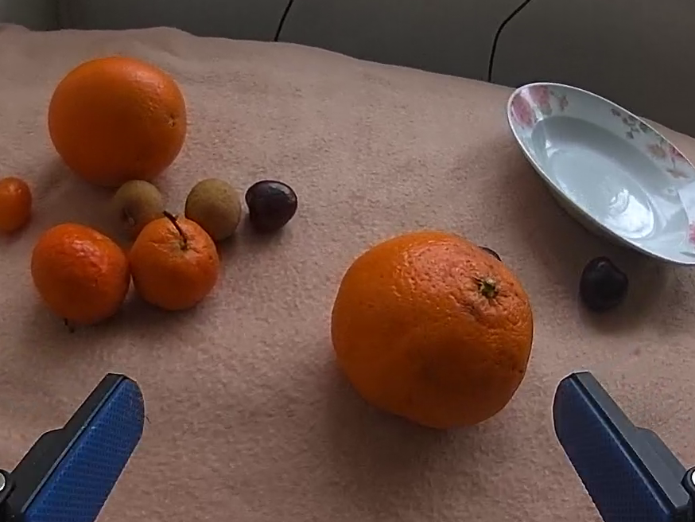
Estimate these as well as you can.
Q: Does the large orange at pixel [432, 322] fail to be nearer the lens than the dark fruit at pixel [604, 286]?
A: No
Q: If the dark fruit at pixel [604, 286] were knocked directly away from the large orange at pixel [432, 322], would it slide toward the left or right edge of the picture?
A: Right
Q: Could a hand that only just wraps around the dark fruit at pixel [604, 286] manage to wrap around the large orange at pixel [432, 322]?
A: No
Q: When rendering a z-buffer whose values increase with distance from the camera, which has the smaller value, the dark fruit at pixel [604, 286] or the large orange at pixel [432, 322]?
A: The large orange
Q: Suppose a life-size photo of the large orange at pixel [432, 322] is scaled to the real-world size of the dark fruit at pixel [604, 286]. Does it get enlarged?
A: No
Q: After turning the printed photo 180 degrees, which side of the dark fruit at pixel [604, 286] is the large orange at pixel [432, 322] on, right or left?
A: Right
